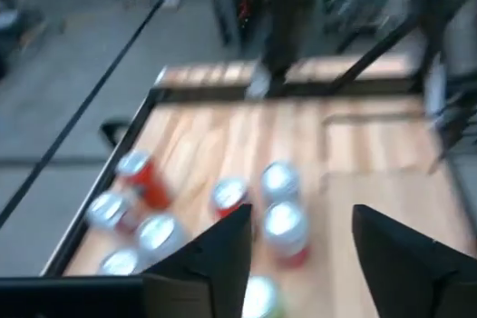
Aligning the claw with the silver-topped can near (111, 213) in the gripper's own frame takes 26.8 cm left and 16.9 cm down.
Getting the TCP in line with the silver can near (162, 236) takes 17.5 cm left and 18.4 cm down.
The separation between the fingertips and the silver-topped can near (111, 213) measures 43.9 cm.
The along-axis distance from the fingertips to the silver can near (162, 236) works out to 26.5 cm.
